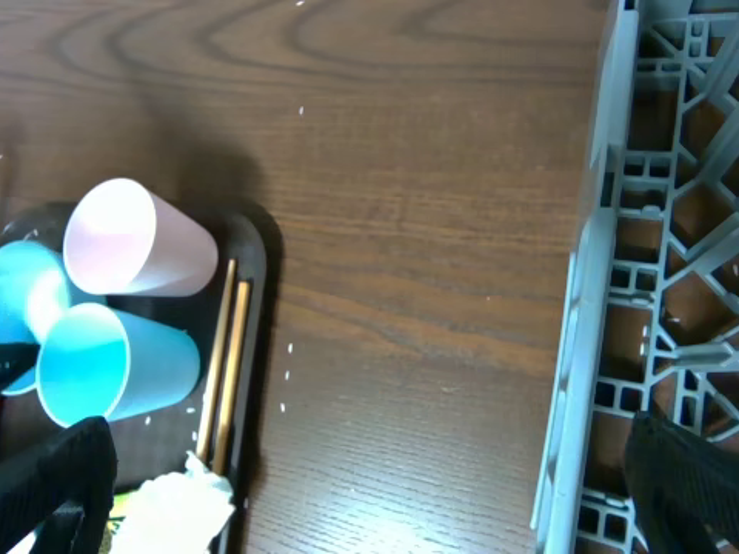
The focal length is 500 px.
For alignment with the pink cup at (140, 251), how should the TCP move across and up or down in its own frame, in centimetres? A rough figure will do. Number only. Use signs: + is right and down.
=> [-15, 5]
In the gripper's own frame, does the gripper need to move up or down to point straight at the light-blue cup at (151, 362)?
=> down
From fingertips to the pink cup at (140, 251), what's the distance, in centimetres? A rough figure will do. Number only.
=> 27
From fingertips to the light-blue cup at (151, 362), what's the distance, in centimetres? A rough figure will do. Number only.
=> 27
